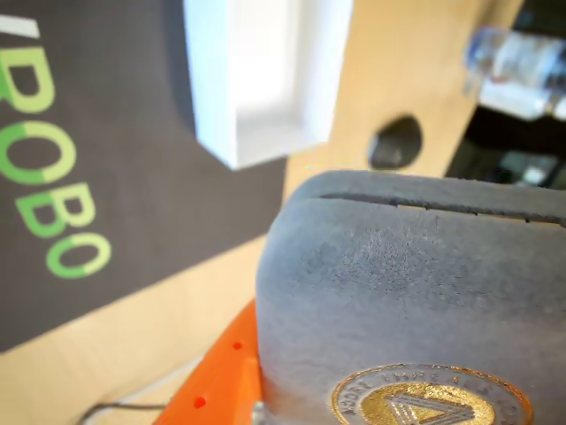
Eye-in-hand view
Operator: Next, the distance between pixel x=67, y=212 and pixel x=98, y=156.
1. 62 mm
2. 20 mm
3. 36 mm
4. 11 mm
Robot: 1.
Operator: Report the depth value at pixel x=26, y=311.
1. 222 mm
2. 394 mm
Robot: 1.
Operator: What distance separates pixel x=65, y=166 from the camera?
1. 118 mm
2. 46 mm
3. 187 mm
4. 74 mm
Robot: 3.
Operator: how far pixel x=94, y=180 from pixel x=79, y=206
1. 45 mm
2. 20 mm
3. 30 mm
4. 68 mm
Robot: 3.
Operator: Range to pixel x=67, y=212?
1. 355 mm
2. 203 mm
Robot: 2.
